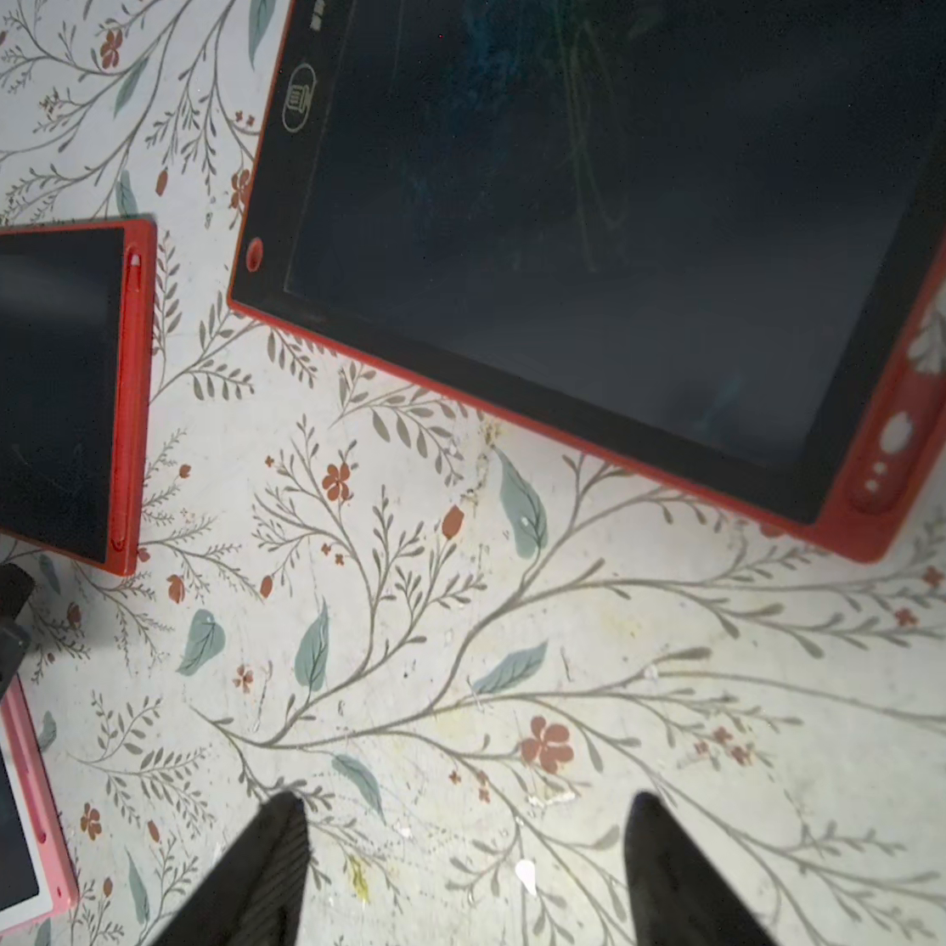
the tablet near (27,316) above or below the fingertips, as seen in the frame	above
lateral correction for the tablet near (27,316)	left
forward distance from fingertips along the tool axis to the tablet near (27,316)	22 centimetres
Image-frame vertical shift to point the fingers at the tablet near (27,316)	up
